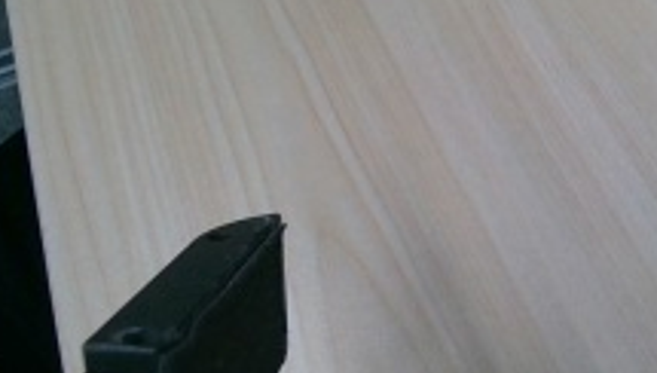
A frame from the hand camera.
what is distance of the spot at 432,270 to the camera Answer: about 15.9 centimetres
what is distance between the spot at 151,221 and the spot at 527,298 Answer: about 10.1 centimetres
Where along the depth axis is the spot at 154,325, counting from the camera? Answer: about 7.2 centimetres
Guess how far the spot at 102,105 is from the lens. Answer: about 21.3 centimetres
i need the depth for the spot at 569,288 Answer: about 14.8 centimetres
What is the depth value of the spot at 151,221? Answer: about 18.8 centimetres
